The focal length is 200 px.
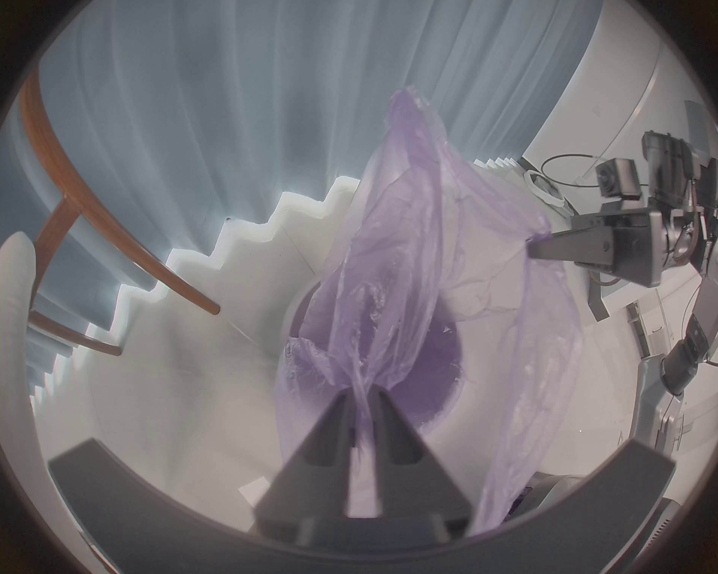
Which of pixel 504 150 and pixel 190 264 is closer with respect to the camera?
pixel 190 264

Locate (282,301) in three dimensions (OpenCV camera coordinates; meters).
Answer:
(-0.186, 0.035, 0.457)

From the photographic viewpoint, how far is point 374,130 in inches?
19.52

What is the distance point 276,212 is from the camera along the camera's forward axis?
582 mm

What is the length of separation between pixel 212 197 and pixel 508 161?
202.7 cm

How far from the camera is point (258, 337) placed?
1.342ft

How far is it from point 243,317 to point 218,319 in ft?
0.21

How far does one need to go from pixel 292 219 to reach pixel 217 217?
22.5 cm

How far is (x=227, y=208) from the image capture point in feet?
1.50

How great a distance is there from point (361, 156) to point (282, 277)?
1.542 ft

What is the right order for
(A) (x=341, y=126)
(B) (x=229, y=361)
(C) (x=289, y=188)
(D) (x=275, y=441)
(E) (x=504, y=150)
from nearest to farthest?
(D) (x=275, y=441), (B) (x=229, y=361), (A) (x=341, y=126), (C) (x=289, y=188), (E) (x=504, y=150)

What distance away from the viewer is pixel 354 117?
0.45 m

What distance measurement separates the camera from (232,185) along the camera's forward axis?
39.2cm

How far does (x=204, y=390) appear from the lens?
1.084 feet

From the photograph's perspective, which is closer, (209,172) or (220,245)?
(209,172)

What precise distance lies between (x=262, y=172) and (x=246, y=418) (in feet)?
1.84

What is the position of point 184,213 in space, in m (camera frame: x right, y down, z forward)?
(-0.375, -0.159, 0.315)

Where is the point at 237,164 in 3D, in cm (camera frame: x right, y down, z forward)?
(-26.7, -27.2, 34.3)

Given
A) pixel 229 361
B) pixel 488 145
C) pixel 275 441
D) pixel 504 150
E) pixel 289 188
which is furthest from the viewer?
pixel 504 150

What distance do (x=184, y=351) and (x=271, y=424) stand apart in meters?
0.27

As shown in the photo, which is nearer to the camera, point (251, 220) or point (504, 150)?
point (251, 220)

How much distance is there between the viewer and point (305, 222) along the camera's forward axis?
0.58m

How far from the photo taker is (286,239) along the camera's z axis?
541mm
